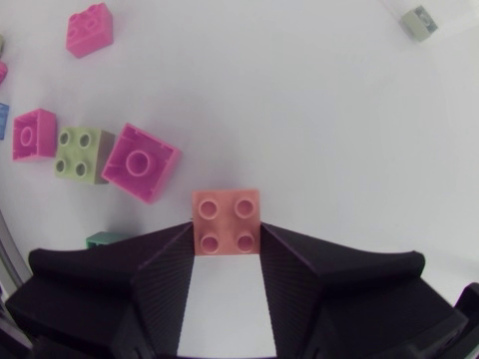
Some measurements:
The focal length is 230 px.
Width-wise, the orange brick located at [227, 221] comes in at 3.0 centimeters.
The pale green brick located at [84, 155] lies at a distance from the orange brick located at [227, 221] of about 8.6 centimeters.
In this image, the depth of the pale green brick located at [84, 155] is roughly 10.8 centimeters.
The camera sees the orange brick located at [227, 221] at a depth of 9.9 centimeters.
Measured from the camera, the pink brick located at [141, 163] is 11.3 centimeters away.
